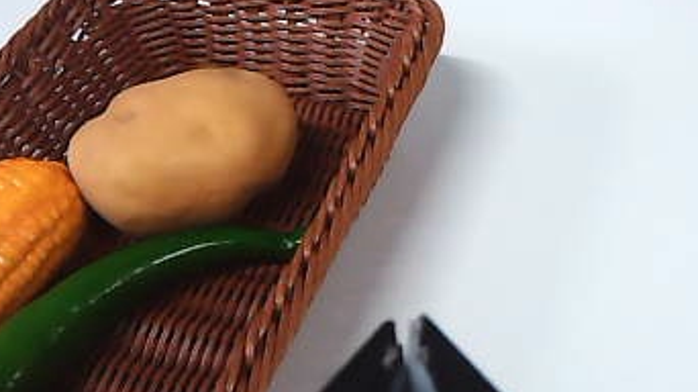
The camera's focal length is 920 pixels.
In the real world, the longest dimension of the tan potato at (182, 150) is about 9.1 cm.
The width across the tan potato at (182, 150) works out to 6.1 cm.
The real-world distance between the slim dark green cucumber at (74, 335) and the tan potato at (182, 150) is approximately 7.9 cm.
